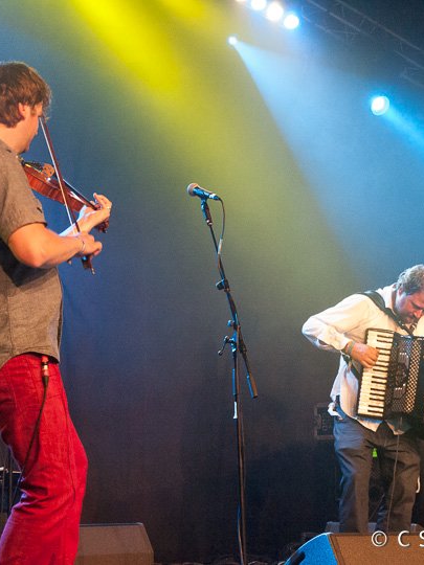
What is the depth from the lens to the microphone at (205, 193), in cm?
423.8
